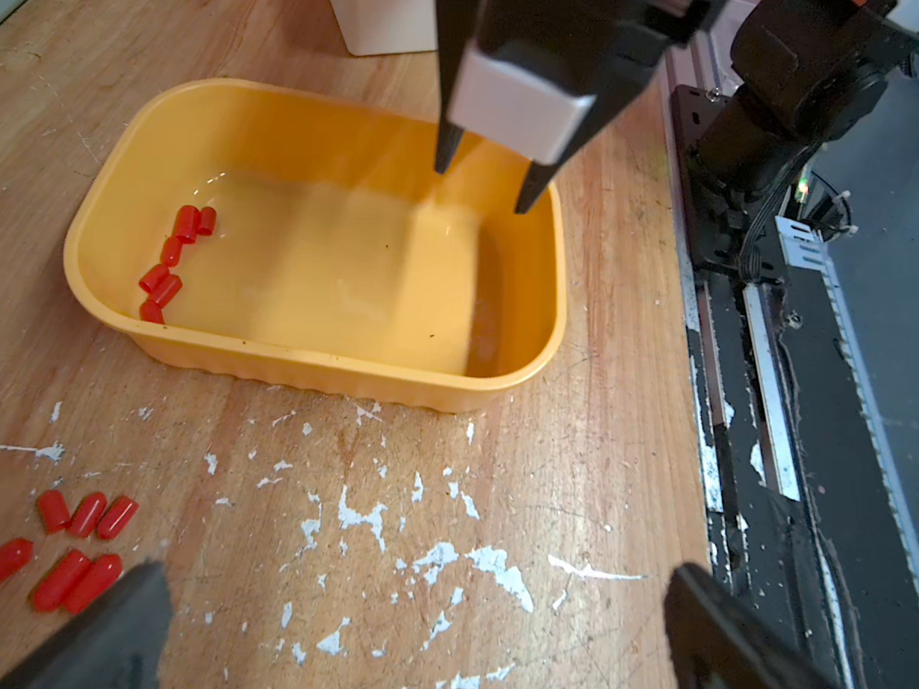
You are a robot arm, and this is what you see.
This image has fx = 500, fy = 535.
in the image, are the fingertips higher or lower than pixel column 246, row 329 In the image, the fingertips appear lower than pixel column 246, row 329.
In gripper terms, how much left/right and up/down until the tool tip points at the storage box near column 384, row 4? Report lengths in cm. You'd go 2.0cm to the left and 10.6cm up.
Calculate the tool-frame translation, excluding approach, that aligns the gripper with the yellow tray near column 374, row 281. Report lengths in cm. Shift 2.2cm to the left and 4.7cm down.
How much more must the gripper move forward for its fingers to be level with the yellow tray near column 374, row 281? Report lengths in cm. 23.3cm forward.
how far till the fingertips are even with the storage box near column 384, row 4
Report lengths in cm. 39.6cm along the approach axis.
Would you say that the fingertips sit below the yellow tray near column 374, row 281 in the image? Yes.
